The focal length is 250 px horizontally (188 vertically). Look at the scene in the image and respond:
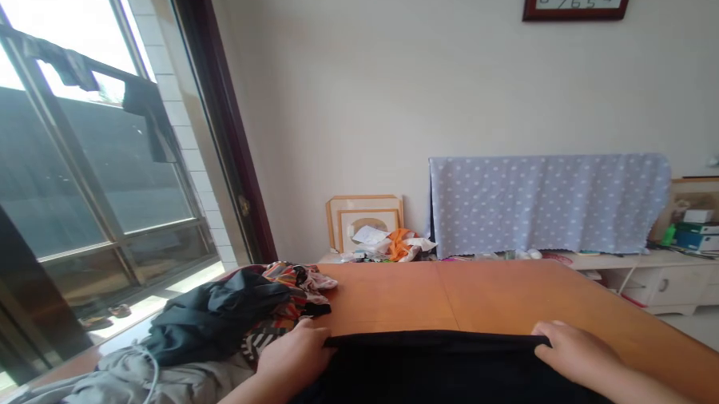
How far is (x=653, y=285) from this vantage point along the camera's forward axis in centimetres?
120.7

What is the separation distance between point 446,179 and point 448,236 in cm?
42.2

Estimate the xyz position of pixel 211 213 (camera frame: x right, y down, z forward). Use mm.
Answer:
(-785, 104, 1569)

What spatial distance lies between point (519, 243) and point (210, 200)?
176.6 centimetres

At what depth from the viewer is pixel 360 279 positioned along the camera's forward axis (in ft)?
2.570

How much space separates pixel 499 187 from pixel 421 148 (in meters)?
0.889

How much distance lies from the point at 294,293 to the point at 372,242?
961 millimetres

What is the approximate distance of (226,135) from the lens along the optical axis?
1.405m

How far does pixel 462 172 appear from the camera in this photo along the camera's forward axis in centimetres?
128.4

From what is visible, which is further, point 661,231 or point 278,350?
point 661,231

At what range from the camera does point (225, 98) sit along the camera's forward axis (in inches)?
54.81

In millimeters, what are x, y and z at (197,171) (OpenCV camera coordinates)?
(-789, -178, 1501)

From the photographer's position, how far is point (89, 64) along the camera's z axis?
197.9 centimetres

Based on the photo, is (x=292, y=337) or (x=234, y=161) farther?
(x=234, y=161)

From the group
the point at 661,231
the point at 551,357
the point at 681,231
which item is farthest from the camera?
the point at 661,231

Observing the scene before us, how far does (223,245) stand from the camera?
64.79 inches

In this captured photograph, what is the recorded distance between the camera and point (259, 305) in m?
0.490

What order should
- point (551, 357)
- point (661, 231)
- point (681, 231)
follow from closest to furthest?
point (551, 357)
point (681, 231)
point (661, 231)

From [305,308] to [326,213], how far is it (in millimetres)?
1170

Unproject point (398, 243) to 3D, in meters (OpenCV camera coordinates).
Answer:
(0.226, 0.315, 1.397)

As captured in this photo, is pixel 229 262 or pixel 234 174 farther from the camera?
pixel 229 262

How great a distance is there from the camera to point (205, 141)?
1416 mm

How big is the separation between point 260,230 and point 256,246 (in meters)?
0.124
